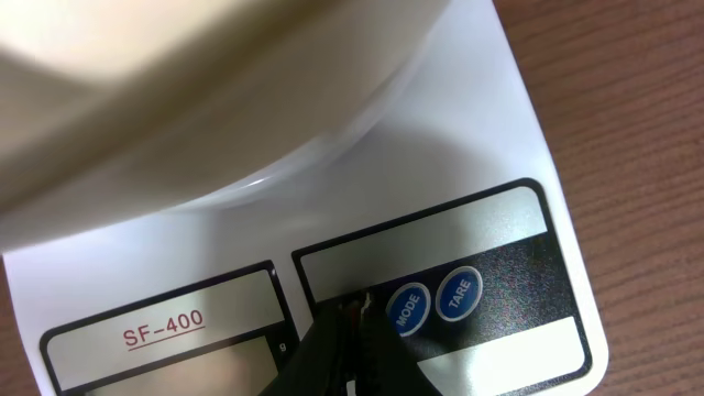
**how long the blue TARE button located at (458, 297) in real life**
The actual length of the blue TARE button located at (458, 297) is close to 0.6 inches.

**Looking at this photo, what's the depth of the blue TARE button located at (458, 297)?**
The camera is separated from the blue TARE button located at (458, 297) by 3.7 inches.

**Width across the blue TARE button located at (458, 297), please.**
Measured across, the blue TARE button located at (458, 297) comes to 0.4 inches.

**For the log: distance between the white scale located at (165, 300) and the blue TARE button located at (458, 297)?**
Going straight from the white scale located at (165, 300) to the blue TARE button located at (458, 297) covers 3.1 inches.

**How far into the scene is the white scale, counting from the camera?**
The white scale appears at a camera distance of 3.7 inches.

